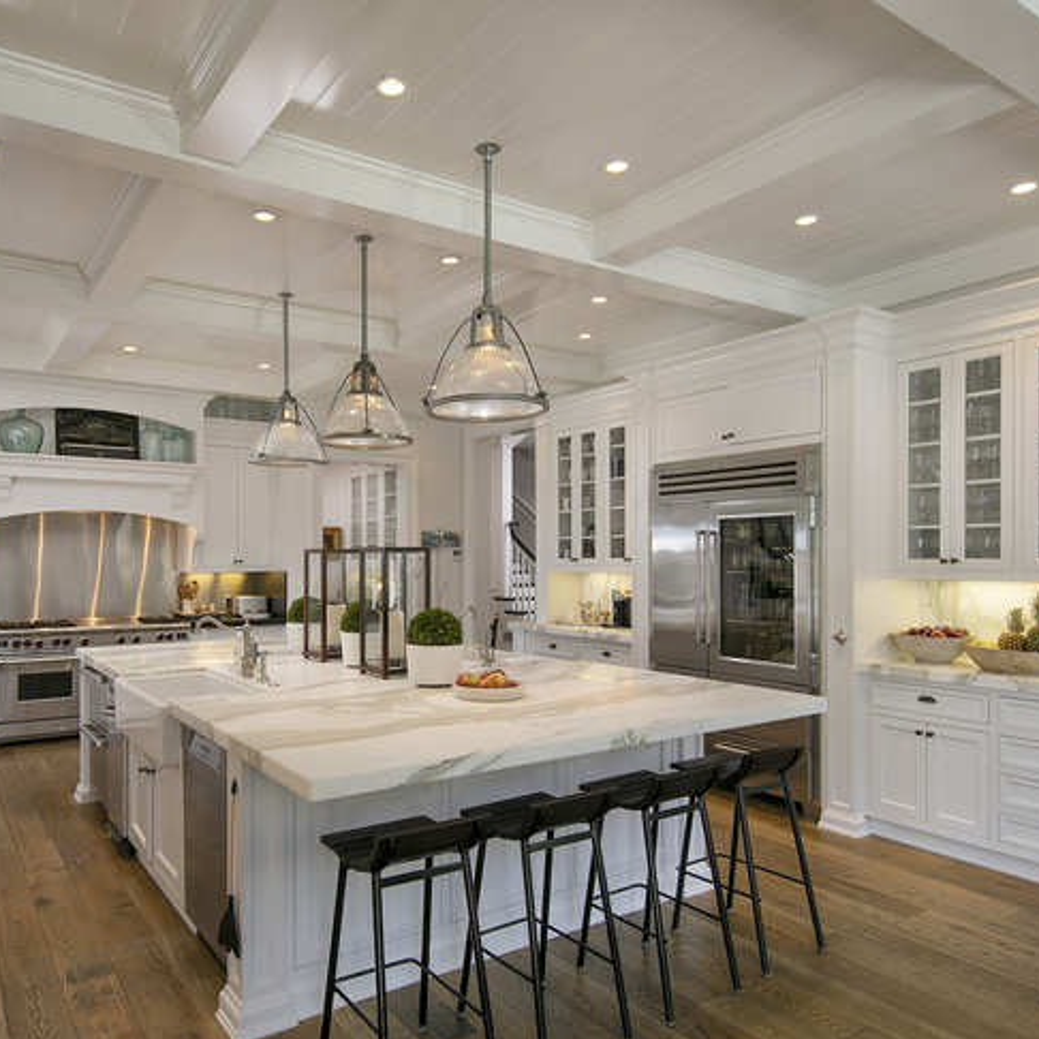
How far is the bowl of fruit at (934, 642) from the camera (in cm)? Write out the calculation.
Edge pixels: (889, 637), (969, 637)
Physical span ≈ 39.2 cm
Apparent span = 969 − 889 = 80 px
Focal length ≈ 860 px
Distance = focal length × physical span ÷ apparent span = 860 × 39.2 ÷ 80 = 421.4 cm
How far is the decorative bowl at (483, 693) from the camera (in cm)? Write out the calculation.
Edge pixels: (453, 693), (523, 693)
Physical span ≈ 24.8 cm
Apparent span = 523 − 453 = 70 px
Distance = focal length × physical span ÷ apparent span = 860 × 24.8 ÷ 70 = 304.7 cm
